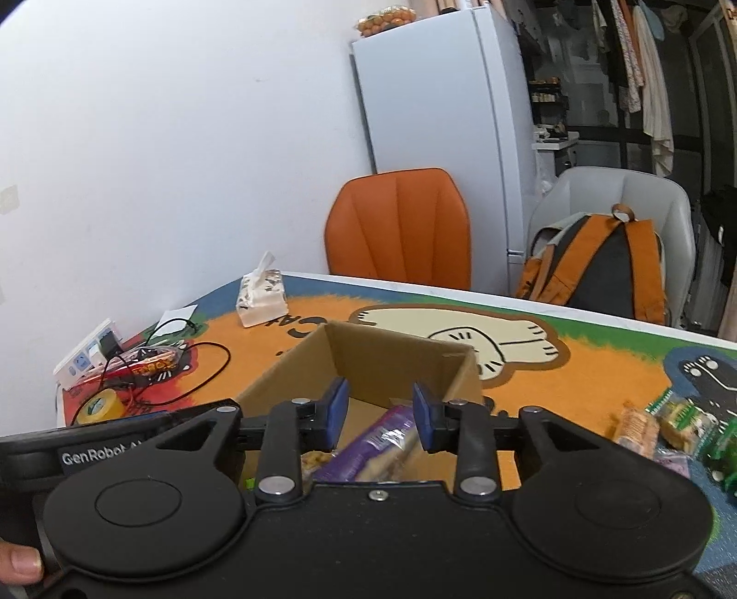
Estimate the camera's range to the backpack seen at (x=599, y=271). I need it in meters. That's 0.616m.
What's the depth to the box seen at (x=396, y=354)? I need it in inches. 11.9in from the camera.
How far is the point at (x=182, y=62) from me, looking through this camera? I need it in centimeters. 61.0cm from the camera.
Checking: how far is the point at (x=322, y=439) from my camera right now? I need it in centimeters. The depth is 9.2cm.
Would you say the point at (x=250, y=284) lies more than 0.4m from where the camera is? Yes.
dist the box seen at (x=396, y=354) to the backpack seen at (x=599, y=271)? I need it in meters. That's roughly 0.559m.
